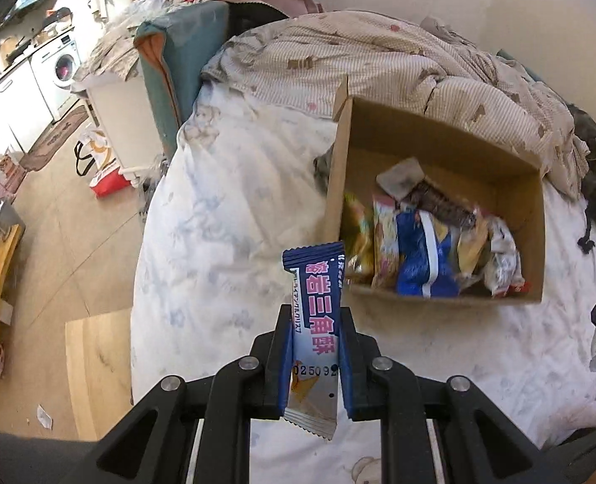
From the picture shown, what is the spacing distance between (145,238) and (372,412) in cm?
35.1

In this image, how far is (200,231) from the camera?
1.023 feet

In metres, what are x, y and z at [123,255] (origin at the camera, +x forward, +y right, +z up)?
(0.792, -0.645, -0.044)

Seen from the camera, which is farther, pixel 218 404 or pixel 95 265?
pixel 95 265

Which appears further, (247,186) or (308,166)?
(308,166)

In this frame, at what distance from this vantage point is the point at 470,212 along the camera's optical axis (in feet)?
0.87

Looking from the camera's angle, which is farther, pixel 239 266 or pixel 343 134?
pixel 239 266

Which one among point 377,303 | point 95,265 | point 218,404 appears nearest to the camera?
point 218,404

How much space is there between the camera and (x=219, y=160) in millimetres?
383

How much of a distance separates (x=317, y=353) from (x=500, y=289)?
266mm

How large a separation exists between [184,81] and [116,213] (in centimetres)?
73.8

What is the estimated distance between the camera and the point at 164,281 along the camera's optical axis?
0.28 metres

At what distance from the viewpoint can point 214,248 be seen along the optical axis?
0.30 m

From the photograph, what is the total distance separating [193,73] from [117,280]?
0.71 m

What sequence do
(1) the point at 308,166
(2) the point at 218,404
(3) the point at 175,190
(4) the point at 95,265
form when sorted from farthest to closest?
(4) the point at 95,265, (1) the point at 308,166, (3) the point at 175,190, (2) the point at 218,404

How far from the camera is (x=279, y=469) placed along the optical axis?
0.18 m

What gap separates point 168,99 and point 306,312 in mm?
486

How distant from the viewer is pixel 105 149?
2.934 ft

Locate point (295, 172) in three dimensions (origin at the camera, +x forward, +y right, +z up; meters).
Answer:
(0.383, -0.005, 0.105)

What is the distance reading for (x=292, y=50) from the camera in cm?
50.8

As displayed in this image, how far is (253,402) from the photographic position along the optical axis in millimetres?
63

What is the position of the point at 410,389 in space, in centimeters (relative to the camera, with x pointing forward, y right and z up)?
(6.1, 3.2, -4.3)

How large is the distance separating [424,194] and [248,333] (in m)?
0.26
